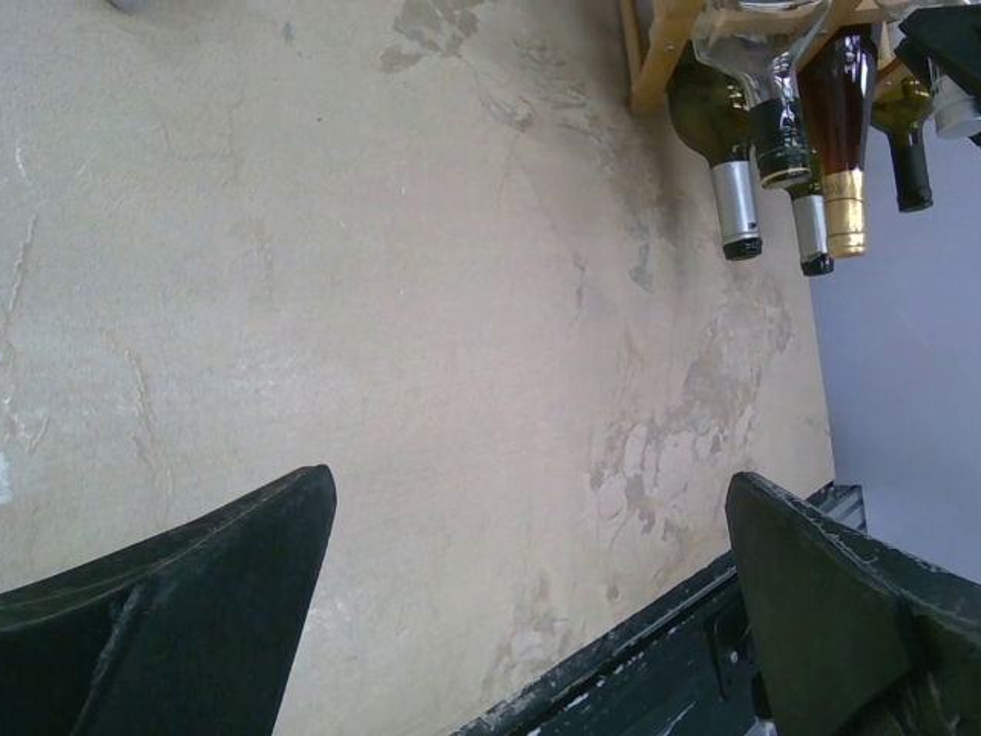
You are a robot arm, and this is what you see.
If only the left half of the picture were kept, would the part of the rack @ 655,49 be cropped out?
yes
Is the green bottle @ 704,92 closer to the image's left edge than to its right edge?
no
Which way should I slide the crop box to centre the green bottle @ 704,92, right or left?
right
